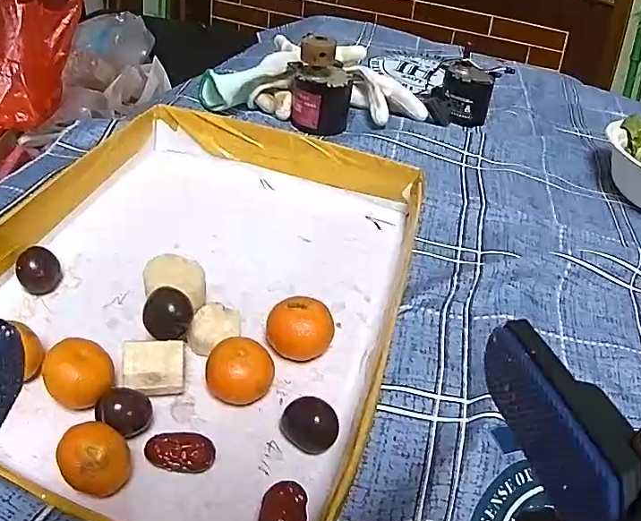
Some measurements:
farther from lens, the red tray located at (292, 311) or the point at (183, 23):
no red tray in this image
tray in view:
true
